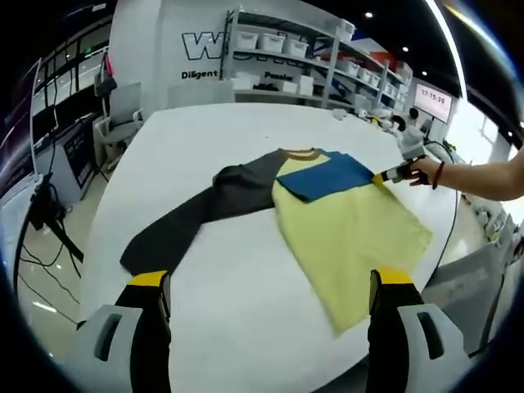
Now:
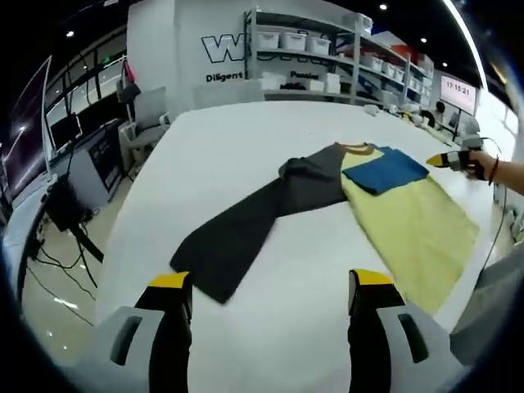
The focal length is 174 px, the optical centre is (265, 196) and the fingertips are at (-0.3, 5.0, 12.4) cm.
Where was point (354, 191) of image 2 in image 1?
[282, 199]
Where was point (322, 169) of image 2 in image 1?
[256, 177]
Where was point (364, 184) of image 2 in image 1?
[296, 191]
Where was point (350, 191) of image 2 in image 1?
[278, 199]
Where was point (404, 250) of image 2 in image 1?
[329, 258]
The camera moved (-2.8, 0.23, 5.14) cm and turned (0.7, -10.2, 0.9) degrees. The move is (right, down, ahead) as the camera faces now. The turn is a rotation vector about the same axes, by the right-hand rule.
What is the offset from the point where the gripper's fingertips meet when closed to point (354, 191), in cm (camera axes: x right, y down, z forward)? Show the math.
Match in image 1: (282, 199)
Lens distortion: too large to triangulate
Depth by eye ~ 27.4 cm
Right of the camera ~ 15.2 cm
Down from the camera ~ -0.8 cm
From the fingertips = (right, down, depth) - fingertips = (15.2, -0.8, 27.4) - (-0.3, 5.0, 12.4) = (15.5, -5.8, 15.0) cm
If I closed now, would that point be between the fingertips? no
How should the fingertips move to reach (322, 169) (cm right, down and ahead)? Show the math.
Match in image 1: (256, 177)
Lens distortion: too large to triangulate
Depth by eye ~ 32.7 cm
Right of the camera ~ 11.2 cm
Down from the camera ~ -5.2 cm
From the fingertips = (right, down, depth) - fingertips = (11.2, -5.2, 32.7) - (-0.3, 5.0, 12.4) = (11.5, -10.2, 20.3) cm
If I closed now, would that point be between the fingertips? no
